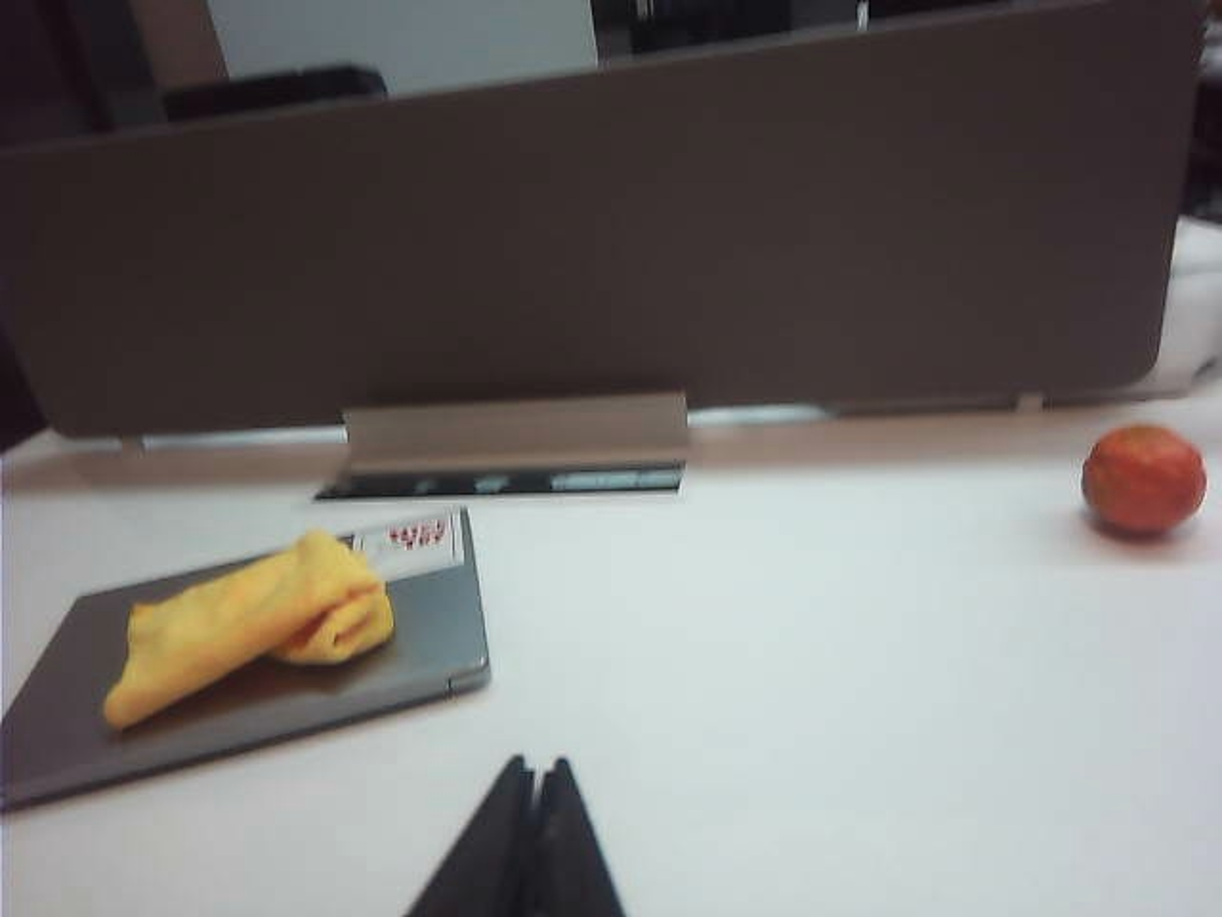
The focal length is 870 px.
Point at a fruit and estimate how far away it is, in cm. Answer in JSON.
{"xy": [1142, 472], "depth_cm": 59.3}
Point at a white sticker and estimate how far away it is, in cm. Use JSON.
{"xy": [417, 545], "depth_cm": 72.0}
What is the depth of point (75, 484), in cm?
99.8
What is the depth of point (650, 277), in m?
0.814
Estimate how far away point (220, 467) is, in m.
0.980
